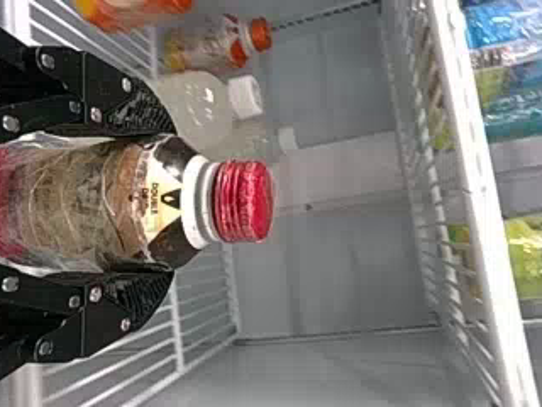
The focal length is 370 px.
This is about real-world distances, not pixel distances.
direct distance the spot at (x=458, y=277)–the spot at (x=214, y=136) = 9.5 inches
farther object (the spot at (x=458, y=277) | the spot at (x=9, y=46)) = the spot at (x=458, y=277)
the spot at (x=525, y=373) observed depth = 6.5 inches
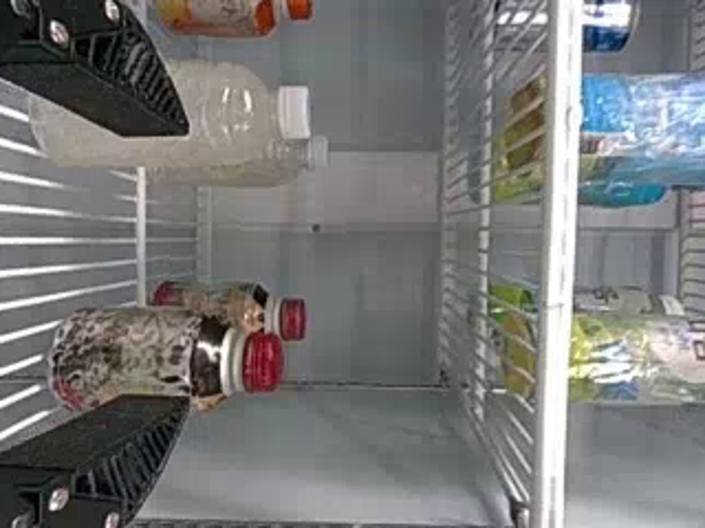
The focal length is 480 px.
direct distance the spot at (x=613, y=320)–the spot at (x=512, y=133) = 5.2 inches
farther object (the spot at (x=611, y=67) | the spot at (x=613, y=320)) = the spot at (x=611, y=67)
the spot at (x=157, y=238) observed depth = 17.5 inches
